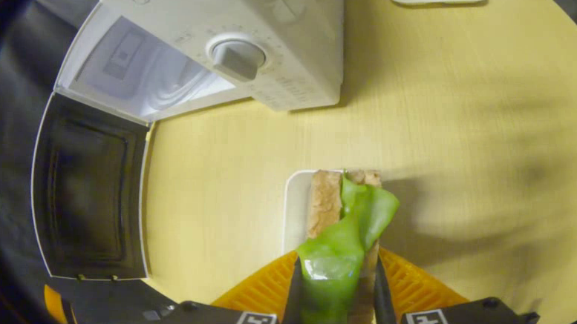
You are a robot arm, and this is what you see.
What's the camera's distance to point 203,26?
around 124 millimeters
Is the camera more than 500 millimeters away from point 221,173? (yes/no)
no
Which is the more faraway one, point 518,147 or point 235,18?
point 518,147
